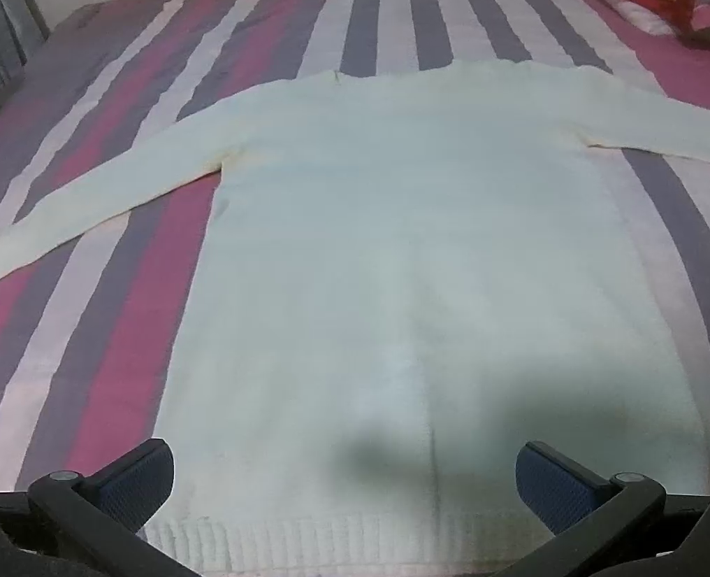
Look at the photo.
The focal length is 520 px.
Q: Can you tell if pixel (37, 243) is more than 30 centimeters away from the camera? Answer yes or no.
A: yes
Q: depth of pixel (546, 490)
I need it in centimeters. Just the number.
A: 11.5
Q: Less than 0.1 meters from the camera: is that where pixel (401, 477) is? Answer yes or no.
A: no
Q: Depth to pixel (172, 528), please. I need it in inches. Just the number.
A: 11.1
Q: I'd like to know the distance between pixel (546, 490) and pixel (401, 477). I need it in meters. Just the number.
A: 0.184
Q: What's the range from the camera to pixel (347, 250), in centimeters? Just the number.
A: 41.5
